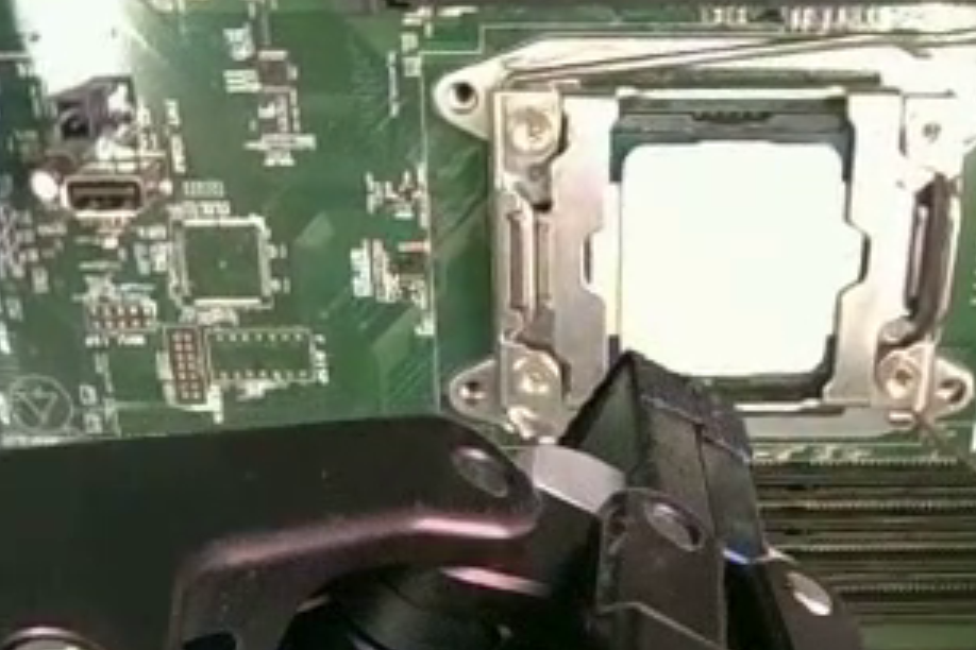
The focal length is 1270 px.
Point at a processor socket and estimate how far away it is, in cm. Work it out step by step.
Pixel: (722, 208)
Edge pixels: (492, 237), (955, 237)
Span in the image = 955 - 492 = 463 px
True span ~ 8.5 cm
Distance from the camera = focal length * true span / span in the image = 1270 * 8.5 / 463 = 23.3 cm
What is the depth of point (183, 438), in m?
0.098
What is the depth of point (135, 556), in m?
0.084
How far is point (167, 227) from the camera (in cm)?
23.5
